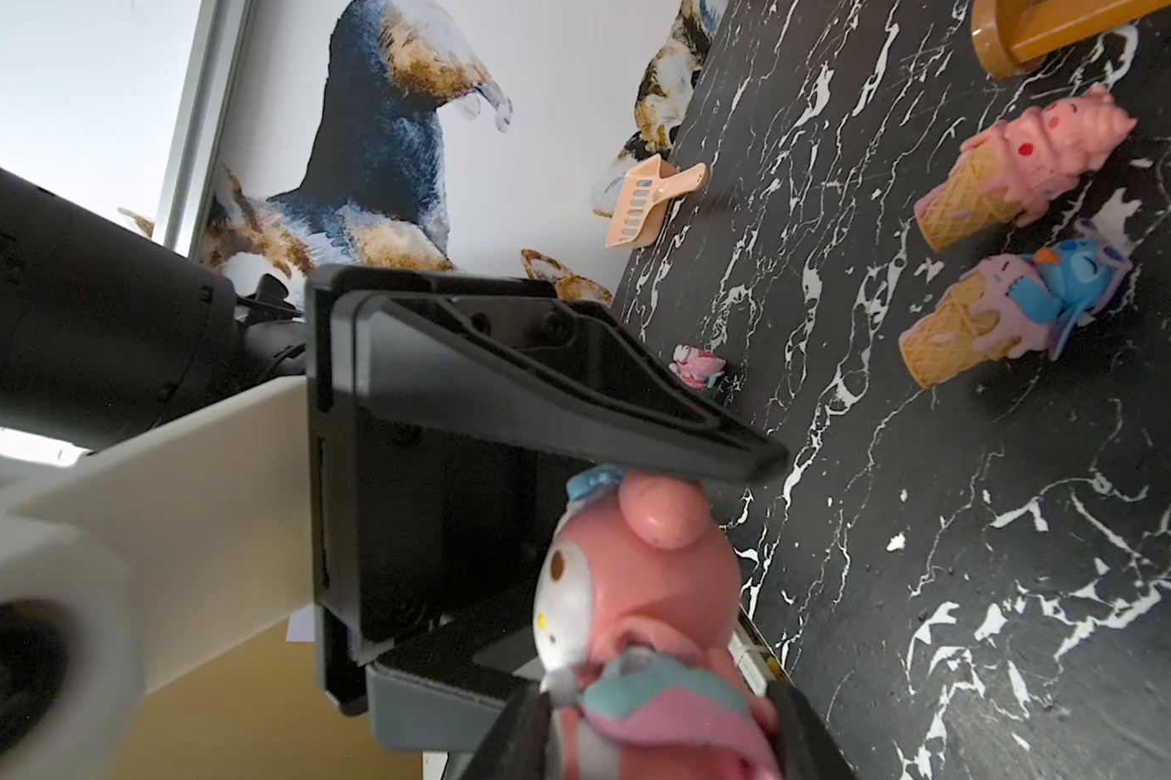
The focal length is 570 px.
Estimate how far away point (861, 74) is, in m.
0.36
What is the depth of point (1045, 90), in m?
0.25
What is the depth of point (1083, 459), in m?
0.20
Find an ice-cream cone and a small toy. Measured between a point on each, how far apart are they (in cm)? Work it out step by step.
Ice-cream cone: pixel (960, 208), depth ≈ 23.3 cm
Small toy: pixel (1022, 162), depth ≈ 21.2 cm
Difference across the image ≈ 1.6 cm
Depth difference = 23.3 − 21.2 = 2.1 cm
Distance = √(difference across the image² + depth difference²) = √(1.6² + 2.1²) = 2.6 cm
